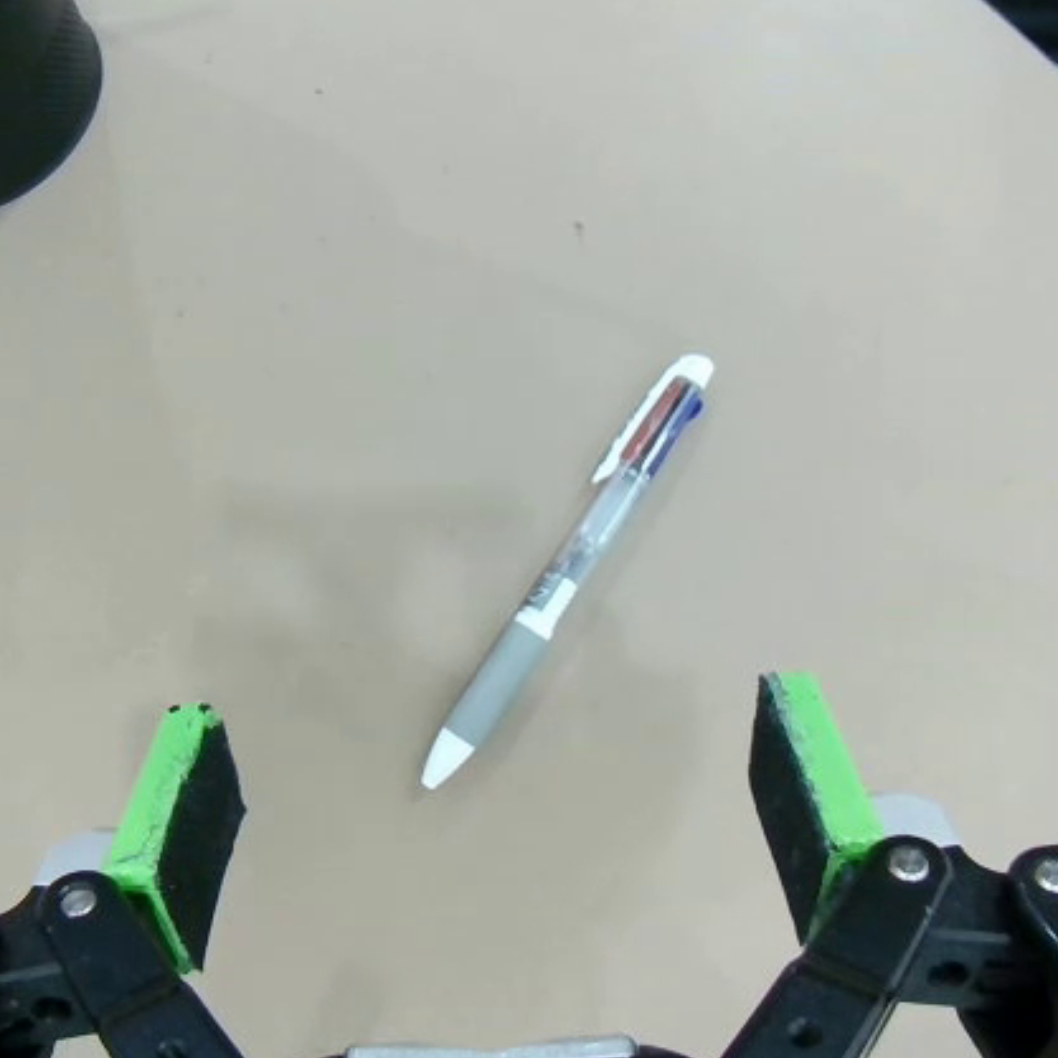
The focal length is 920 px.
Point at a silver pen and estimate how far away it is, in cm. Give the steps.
Position in the image: (577, 569)
Opposite edges: (424, 787), (702, 357)
Apparent span = sqrt((702 - 424)^2 + (787 - 357)^2) = 512 px
Actual span ≈ 14.2 cm
Depth = focal length * actual span / apparent span = 920 * 14.2 / 512 = 25.5 cm
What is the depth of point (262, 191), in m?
0.250
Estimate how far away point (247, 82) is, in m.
0.252
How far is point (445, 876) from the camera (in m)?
0.239
